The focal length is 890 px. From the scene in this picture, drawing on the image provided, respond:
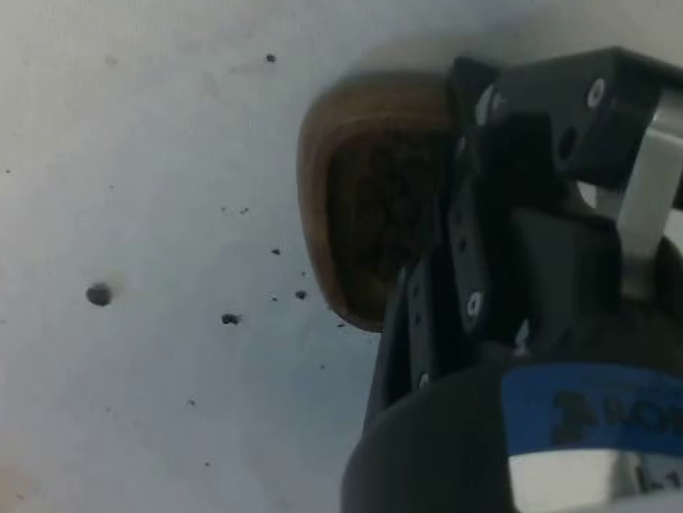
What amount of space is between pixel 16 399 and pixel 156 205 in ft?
0.46

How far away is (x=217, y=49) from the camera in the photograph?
0.861ft

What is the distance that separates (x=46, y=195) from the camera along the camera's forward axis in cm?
30.8

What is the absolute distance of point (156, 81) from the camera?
0.891 ft

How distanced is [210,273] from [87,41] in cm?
10.2

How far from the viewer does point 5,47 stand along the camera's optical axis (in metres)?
0.27

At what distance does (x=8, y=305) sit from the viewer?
1.151 ft

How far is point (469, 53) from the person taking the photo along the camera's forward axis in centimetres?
25.8

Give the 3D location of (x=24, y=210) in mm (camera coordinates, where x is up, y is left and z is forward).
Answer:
(16, 110, 313)

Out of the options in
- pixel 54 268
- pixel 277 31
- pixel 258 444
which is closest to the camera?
pixel 277 31

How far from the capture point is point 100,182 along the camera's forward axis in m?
0.30

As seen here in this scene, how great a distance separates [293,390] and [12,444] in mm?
142

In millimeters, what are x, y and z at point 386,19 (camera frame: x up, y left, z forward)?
(67, -13, 252)

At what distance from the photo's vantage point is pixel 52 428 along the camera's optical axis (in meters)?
0.41

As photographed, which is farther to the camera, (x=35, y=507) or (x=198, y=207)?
(x=35, y=507)

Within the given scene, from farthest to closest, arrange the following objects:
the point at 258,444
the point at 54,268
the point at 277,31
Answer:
1. the point at 258,444
2. the point at 54,268
3. the point at 277,31

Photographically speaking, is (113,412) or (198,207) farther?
(113,412)

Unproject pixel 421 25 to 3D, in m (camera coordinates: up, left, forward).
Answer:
(0.066, -0.023, 0.253)

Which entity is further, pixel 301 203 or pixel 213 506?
pixel 213 506

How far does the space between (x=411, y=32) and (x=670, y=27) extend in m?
0.07

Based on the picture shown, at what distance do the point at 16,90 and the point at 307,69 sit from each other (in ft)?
0.29

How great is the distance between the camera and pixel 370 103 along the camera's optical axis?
0.883 feet

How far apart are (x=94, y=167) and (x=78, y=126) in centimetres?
1.7
